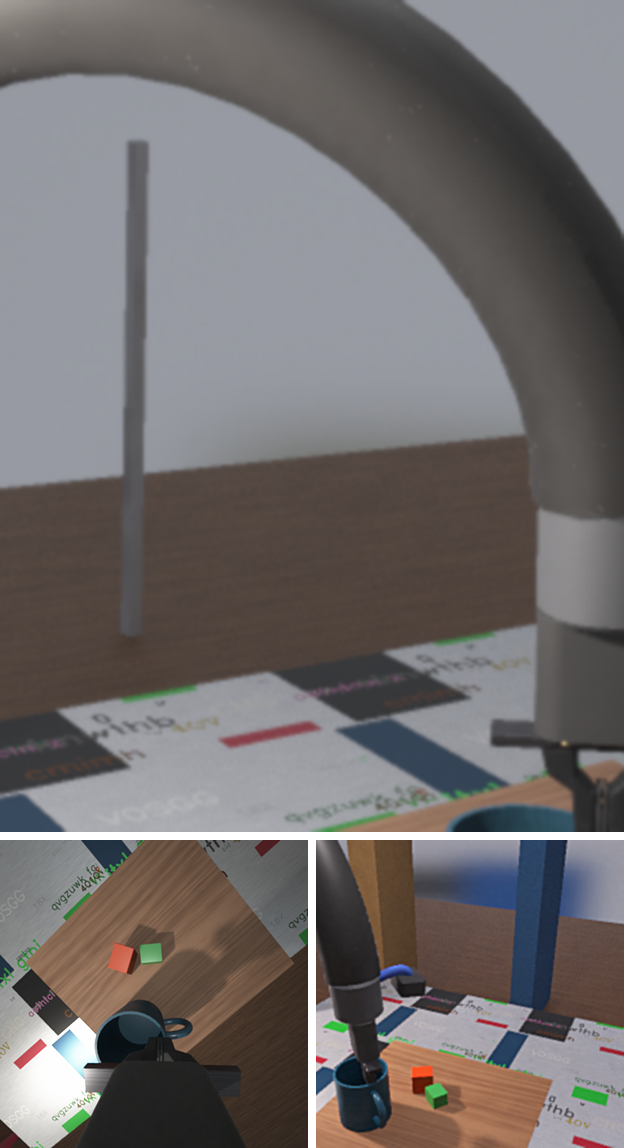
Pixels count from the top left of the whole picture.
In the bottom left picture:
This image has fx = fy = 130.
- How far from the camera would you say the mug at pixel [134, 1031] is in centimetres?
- 22.0 centimeters.
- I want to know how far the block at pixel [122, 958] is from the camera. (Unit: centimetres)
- 17.6 centimeters.
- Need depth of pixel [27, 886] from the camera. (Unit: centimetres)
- 20.4 centimeters.
